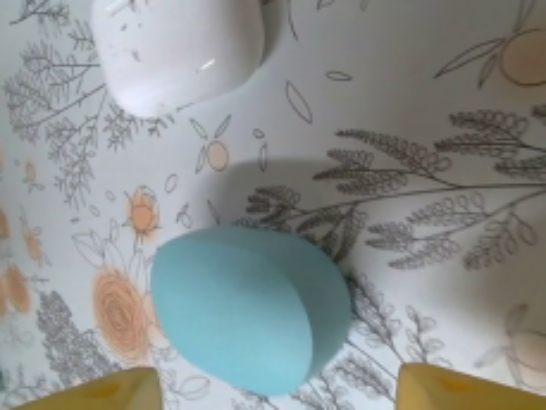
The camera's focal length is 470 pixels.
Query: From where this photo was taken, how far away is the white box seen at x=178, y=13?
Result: It's roughly 117 millimetres from the lens.
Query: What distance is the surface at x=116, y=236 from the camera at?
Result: 192 millimetres.
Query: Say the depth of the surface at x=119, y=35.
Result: Looks like 132 millimetres.
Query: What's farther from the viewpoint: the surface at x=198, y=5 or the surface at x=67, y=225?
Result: Probably the surface at x=67, y=225.
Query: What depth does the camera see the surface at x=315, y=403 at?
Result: The camera is 140 millimetres from the surface at x=315, y=403.
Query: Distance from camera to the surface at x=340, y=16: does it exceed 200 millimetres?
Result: No
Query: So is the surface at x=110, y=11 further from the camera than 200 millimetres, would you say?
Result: No
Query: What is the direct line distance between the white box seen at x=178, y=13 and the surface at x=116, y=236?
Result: Straight line: 104 millimetres.
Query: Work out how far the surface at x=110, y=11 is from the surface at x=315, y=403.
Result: Best guess: 130 millimetres.
